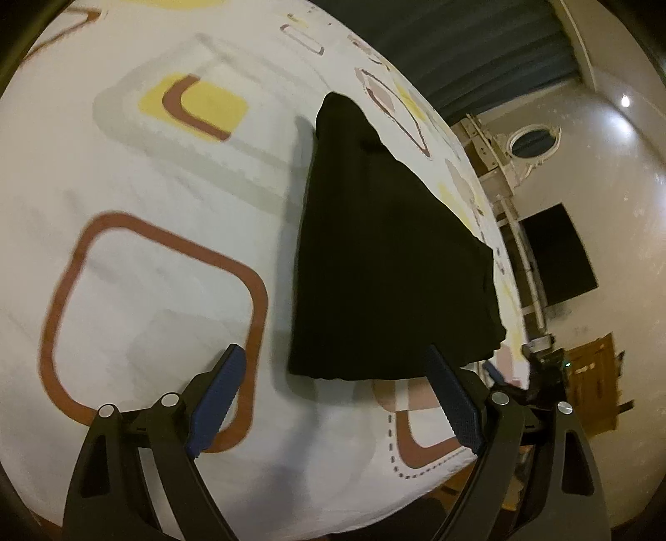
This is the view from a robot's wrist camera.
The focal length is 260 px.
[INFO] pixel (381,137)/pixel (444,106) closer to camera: Pixel (381,137)
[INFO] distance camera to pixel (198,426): 6 centimetres
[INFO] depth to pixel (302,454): 11 centimetres
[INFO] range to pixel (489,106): 222 centimetres
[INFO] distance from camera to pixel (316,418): 13 centimetres
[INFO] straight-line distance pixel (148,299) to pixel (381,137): 39 centimetres
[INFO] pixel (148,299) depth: 9 centimetres
